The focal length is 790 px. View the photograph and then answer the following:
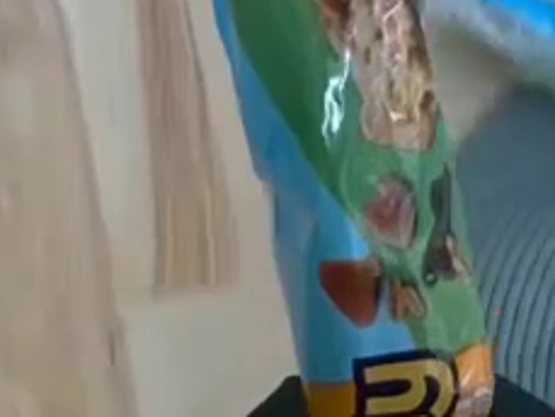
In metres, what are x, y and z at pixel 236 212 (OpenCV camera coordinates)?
(-0.014, 0.002, 0.283)

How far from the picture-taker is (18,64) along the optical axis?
0.289 metres

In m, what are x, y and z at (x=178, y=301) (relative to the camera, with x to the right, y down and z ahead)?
(-0.033, 0.032, 0.267)

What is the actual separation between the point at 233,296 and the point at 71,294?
53 mm

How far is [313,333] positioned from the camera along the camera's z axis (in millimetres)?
84

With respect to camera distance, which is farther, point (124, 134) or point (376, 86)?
point (124, 134)

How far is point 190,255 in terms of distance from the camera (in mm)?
274

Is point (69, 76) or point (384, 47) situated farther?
point (69, 76)

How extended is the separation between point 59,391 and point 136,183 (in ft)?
0.247

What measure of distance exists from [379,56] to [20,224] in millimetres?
209

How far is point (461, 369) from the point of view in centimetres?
8.4

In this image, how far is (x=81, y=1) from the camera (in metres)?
0.303

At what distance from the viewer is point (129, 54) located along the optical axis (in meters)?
0.298

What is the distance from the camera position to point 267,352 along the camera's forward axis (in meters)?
0.266

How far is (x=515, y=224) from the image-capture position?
0.978ft

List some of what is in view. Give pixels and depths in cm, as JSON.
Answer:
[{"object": "Chewy granola bar", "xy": [376, 241], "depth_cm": 8.3}]

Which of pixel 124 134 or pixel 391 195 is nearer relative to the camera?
pixel 391 195

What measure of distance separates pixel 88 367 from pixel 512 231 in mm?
162
